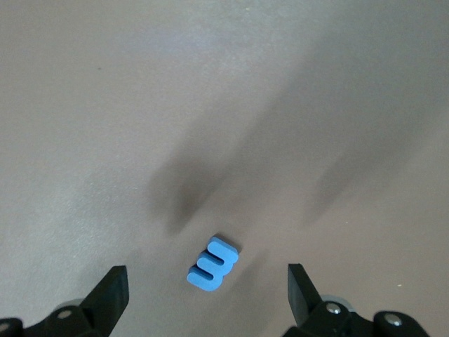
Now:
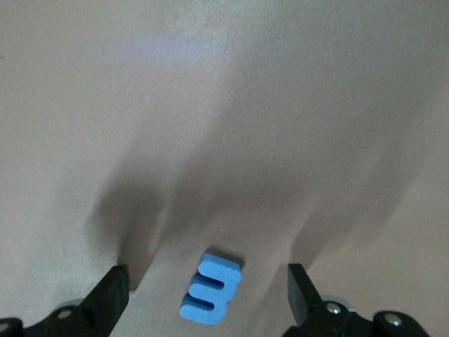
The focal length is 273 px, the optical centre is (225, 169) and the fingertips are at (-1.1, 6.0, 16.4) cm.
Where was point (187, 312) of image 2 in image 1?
[192, 278]
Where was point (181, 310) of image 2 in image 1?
[188, 276]
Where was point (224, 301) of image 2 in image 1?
[221, 275]
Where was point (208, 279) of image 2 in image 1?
[213, 256]
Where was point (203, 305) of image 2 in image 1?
[205, 275]
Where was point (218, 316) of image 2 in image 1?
[215, 286]
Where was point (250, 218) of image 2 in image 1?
[251, 215]
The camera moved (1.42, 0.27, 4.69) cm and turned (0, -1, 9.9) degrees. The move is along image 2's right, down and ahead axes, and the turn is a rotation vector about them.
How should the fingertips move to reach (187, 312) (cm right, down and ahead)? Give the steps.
In image 1: (192, 278)
Lens distortion: small
With the camera's turn undone = (192, 278) rotated by (0, 1, -9.9) degrees = (216, 281)
Parallax in y = 281 - 312 = -31 px
Pixels from centre = 281 - 169 = 112 px
Depth = (focal length × move down - pixels from centre × move ahead) / parallax = (273 × 0.27 - 112 × 4.69) / (-31) = (73.71 - 525.28) / (-31) = -451.57 / (-31) = 14.6 cm
Right of the camera = (x - centre x) × depth / focal length = (187 - 225) × 14.6 / 273 = -2.0 cm
Down from the camera = (y - centre y) × depth / focal length = (312 - 169) × 14.6 / 273 = 7.6 cm
From the fingertips = (right, down, depth) - fingertips = (-2.0, 7.6, 14.6) - (-1.1, 6.0, 16.4) = (-0.9, 1.6, -1.8) cm
Between the fingers? maybe
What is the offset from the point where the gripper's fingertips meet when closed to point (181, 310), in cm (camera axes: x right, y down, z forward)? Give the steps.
In image 1: (188, 276)
Lens distortion: small
With the camera's turn undone = (188, 276) rotated by (0, 1, -9.9) degrees = (212, 280)
Parallax in x = 212 - 181 = 31 px
Pixels from centre = 212 - 225 = -13 px
Depth = (focal length × move right - pixels from centre × move ahead) / parallax = (273 × 1.42 - (-13) × 4.69) / 31 = (387.66 - (-60.97)) / 31 = 448.63 / 31 = 14.5 cm
Right of the camera = (x - centre x) × depth / focal length = (181 - 225) × 14.5 / 273 = -2.3 cm
Down from the camera = (y - centre y) × depth / focal length = (310 - 169) × 14.5 / 273 = 7.5 cm
From the fingertips = (right, down, depth) - fingertips = (-2.3, 7.5, 14.5) - (-1.1, 6.0, 16.4) = (-1.2, 1.5, -1.9) cm
Between the fingers? maybe
